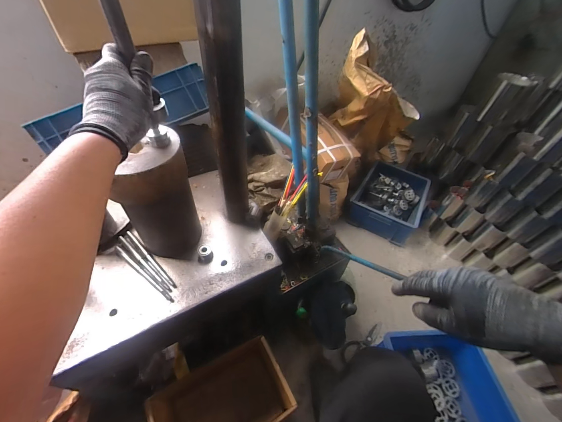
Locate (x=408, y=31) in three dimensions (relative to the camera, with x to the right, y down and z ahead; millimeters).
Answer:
(631, -887, 1238)

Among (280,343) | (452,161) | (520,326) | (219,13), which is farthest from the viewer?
(452,161)

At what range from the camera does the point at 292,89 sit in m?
0.528

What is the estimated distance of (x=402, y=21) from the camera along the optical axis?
117.2 cm

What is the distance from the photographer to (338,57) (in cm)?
115.4

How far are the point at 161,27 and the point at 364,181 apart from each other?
101.1cm

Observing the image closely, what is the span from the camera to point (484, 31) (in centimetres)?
130.1

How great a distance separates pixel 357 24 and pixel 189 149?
2.944 feet

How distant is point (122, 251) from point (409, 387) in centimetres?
59.9

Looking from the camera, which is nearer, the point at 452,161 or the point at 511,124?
the point at 511,124

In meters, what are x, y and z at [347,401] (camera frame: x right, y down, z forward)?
(0.103, 0.294, 0.388)

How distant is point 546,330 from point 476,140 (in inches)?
40.44

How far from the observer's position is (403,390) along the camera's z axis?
0.387 meters

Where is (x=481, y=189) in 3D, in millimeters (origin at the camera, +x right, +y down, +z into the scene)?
(756, -82, 944)

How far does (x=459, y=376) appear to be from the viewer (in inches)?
30.30

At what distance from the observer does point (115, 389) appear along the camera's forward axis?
24.28 inches

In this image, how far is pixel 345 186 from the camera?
1.150 metres

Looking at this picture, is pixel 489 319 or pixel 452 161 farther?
pixel 452 161

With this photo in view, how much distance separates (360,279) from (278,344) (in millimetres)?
427

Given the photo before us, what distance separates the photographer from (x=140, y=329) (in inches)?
18.23

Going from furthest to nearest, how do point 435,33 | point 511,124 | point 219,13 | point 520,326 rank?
point 435,33 → point 511,124 → point 219,13 → point 520,326

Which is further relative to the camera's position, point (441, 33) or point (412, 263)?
point (441, 33)

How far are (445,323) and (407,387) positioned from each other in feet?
0.560
